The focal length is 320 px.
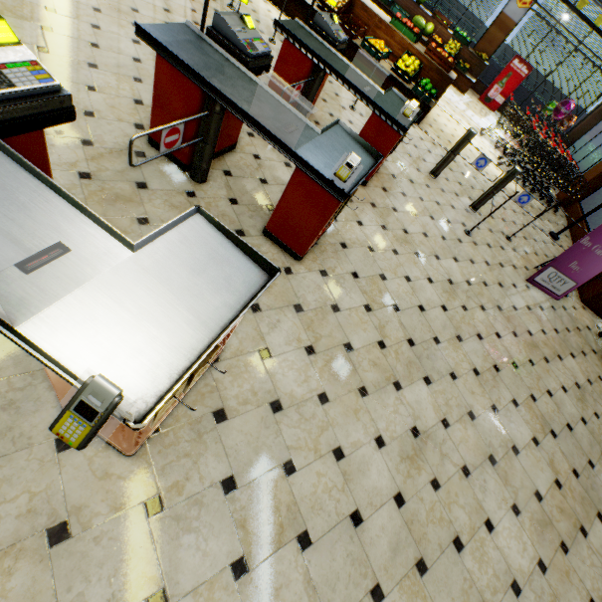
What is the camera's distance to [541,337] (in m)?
4.97

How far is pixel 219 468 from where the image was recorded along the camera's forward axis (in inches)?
82.7

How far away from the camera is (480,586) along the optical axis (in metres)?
2.45

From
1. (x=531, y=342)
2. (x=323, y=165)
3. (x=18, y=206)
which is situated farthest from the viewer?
(x=531, y=342)

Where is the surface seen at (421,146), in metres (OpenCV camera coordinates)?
(2.65, -3.39, 7.00)

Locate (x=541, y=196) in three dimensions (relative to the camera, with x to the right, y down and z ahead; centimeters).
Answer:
(685, -297, 898)

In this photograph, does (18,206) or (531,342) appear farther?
(531,342)

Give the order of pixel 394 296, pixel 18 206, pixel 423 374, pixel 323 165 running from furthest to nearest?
1. pixel 394 296
2. pixel 423 374
3. pixel 323 165
4. pixel 18 206

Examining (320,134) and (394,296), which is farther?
(394,296)

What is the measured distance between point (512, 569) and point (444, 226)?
4.59 metres

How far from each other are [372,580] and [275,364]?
1.63 m

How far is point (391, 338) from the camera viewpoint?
11.3ft

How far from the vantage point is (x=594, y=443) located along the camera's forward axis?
13.5 ft

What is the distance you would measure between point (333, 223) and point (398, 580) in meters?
3.52

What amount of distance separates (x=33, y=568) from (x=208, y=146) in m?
3.17

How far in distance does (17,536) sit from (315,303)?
253cm

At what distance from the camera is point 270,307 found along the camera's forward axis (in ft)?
9.70

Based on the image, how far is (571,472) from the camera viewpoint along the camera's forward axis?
3627 mm

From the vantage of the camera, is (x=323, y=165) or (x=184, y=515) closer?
(x=184, y=515)

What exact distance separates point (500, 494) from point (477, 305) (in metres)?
2.47

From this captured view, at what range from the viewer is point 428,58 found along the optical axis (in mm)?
7467

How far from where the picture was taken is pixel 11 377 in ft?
6.18

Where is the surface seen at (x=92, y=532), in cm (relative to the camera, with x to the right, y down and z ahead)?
(-111, 123, 169)
